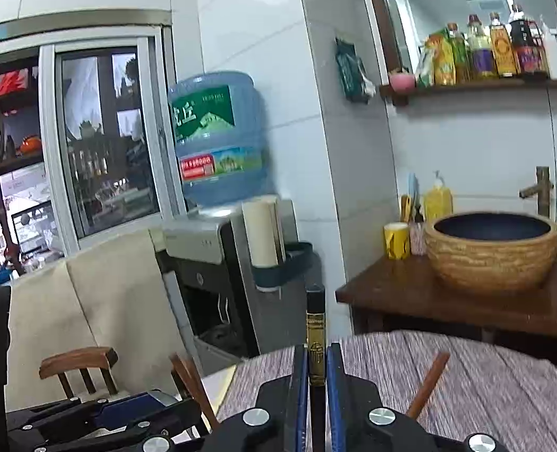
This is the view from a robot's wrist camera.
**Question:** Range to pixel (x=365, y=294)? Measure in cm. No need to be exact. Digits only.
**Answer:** 81

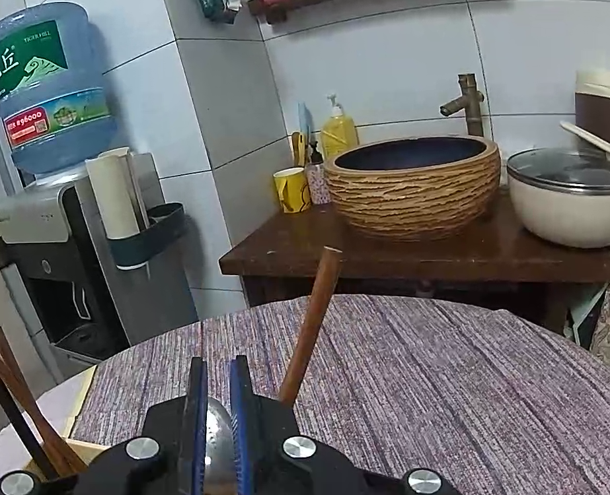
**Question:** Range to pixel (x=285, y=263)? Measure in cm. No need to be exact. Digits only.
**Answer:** 80

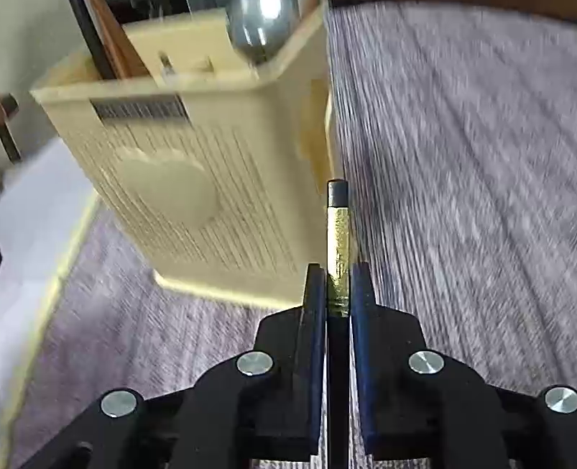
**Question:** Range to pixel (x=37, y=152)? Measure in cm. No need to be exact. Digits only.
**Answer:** 93

